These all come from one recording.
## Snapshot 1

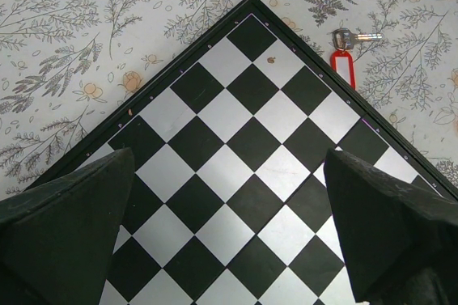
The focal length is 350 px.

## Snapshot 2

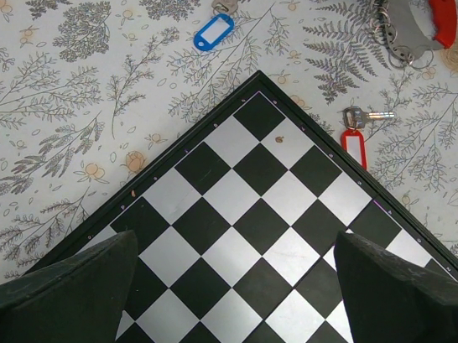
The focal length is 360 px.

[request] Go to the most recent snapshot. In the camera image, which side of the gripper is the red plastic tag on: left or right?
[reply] right
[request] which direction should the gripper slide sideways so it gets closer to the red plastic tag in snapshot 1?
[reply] right
